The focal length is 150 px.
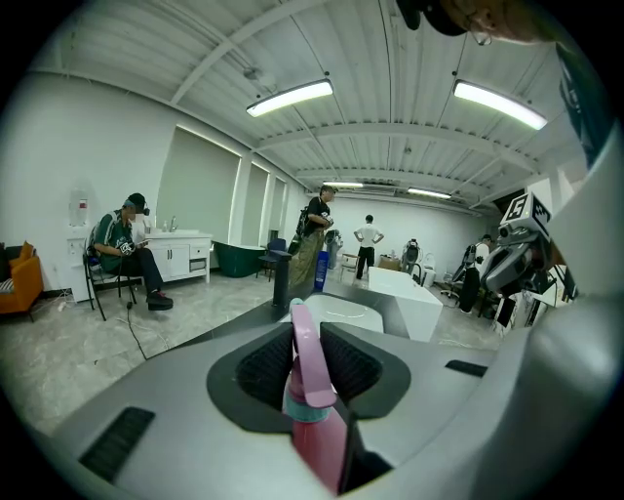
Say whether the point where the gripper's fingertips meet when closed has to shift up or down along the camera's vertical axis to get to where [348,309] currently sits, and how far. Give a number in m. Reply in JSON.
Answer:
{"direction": "down", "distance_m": 0.206}

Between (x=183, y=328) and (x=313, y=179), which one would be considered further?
(x=313, y=179)

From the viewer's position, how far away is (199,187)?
229.3 cm

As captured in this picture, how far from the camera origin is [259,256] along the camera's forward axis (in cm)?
318.4

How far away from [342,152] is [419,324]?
140.79 inches

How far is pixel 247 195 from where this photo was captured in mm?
3458

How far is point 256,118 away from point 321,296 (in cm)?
314.0

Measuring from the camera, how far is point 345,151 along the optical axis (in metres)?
2.983

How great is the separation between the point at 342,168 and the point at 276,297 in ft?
14.198

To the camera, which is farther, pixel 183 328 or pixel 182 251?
pixel 182 251

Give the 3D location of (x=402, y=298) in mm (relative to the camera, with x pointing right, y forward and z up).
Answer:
(897, 1272, -482)

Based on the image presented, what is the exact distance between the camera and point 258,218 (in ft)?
13.156

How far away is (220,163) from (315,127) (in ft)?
6.733

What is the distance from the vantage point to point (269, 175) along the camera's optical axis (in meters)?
3.943

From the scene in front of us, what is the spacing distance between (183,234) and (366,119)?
3.342 meters

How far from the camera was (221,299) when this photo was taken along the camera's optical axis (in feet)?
6.089

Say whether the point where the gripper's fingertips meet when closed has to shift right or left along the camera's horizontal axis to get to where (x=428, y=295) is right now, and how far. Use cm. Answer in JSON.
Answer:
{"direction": "right", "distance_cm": 132.3}

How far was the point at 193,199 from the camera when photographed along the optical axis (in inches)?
88.19

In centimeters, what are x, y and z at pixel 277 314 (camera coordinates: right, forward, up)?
(-10.5, 43.5, -20.7)

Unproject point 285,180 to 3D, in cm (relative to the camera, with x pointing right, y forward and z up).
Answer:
(-84.4, 453.8, 227.7)

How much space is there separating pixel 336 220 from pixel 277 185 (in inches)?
94.60

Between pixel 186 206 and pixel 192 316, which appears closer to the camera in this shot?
pixel 192 316

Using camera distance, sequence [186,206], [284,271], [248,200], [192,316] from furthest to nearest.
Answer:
1. [248,200]
2. [186,206]
3. [192,316]
4. [284,271]

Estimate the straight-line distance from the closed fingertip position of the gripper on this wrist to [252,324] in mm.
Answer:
342

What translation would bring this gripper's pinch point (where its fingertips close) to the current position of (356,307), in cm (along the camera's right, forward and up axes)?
(19.2, 49.7, -20.1)

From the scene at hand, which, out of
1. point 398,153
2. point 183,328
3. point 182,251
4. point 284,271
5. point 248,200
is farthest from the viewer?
point 248,200

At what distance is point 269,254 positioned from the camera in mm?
3135
